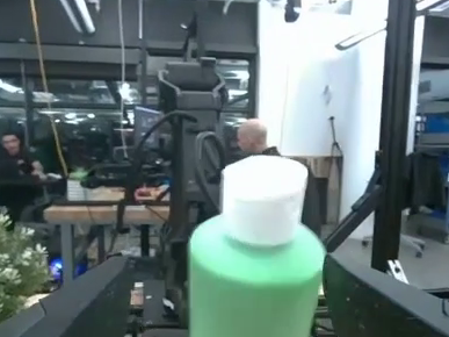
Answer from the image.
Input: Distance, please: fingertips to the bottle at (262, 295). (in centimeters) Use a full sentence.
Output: Distance from the claw tips to the bottle at (262, 295) is estimated at 1.3 cm.
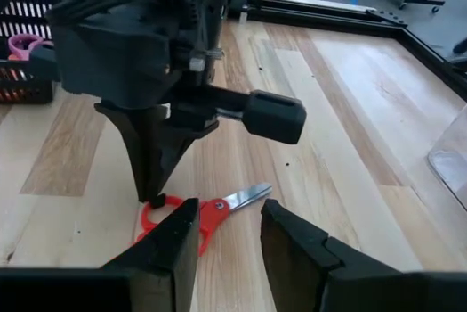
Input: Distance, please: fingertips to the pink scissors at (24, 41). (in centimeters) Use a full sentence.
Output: Distance from the claw tips to the pink scissors at (24, 41) is estimated at 37.6 cm.
